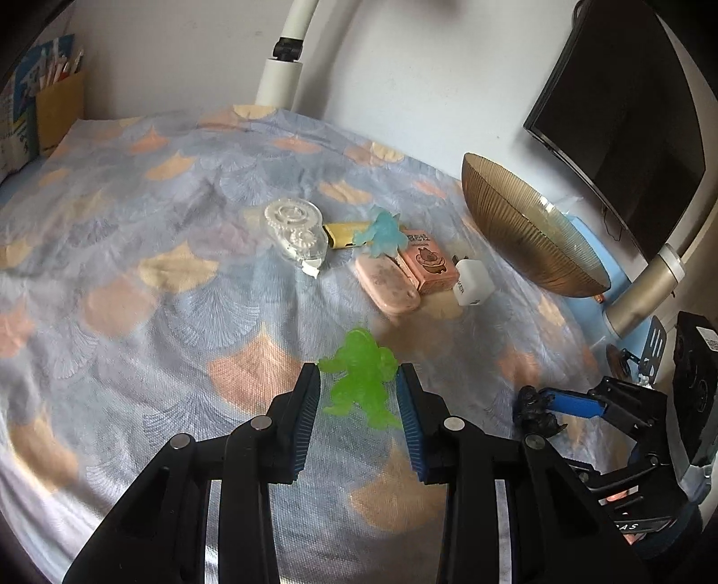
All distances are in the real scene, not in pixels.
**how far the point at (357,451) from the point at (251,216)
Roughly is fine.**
about 18 centimeters

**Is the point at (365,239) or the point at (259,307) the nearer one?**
the point at (259,307)

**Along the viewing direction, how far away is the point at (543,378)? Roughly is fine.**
about 19 centimeters

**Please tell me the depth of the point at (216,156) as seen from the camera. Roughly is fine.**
about 21 centimeters

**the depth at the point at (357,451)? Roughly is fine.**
about 12 centimeters

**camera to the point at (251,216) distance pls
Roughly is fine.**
about 20 centimeters

